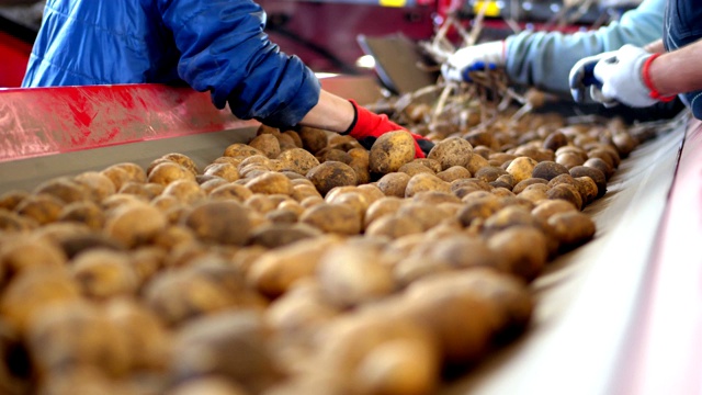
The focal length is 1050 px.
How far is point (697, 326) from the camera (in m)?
1.005
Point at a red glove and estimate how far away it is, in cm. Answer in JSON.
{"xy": [378, 127], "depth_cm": 193.1}
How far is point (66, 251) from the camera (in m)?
1.141
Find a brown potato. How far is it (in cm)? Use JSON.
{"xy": [219, 222], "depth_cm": 122.1}
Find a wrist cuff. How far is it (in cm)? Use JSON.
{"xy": [650, 82], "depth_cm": 176.8}
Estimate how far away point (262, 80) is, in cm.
172.2
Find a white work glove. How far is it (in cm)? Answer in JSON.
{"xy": [624, 77], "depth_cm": 182.3}
